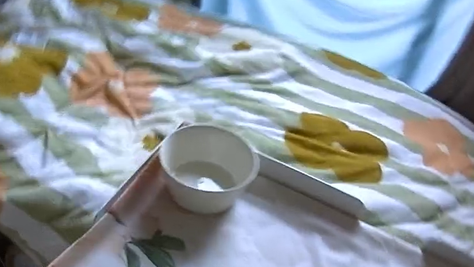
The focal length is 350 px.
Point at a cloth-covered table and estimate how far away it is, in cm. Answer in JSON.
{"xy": [251, 255], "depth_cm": 37.1}
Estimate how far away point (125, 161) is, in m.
0.703
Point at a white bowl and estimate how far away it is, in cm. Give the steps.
Position in the image: (208, 169)
Edge pixels: (167, 136), (239, 196)
Size in pixels = √((239 - 167)² + (196 - 136)²) = 94 px
Physical size ≈ 10.8 cm
Depth = focal length × physical size / size in pixels = 350 × 10.8 / 94 = 40.2 cm
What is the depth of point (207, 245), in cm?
37.4
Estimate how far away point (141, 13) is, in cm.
107.0
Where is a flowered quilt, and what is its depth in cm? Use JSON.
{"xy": [194, 83], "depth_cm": 90.6}
